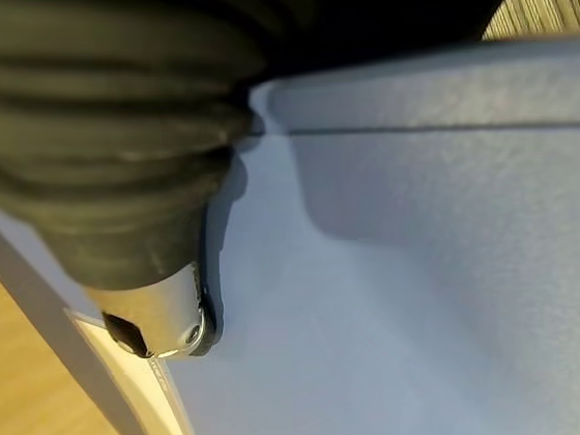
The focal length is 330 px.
[request] The point at (x=249, y=385) — depth? In cm, please.
[reply] 10.3 cm
[request] How far into the scene is the point at (x=62, y=107), counting from the camera? In cm, please.
[reply] 8.4 cm
[request] the depth at the point at (x=300, y=392)? In cm, please.
[reply] 8.8 cm
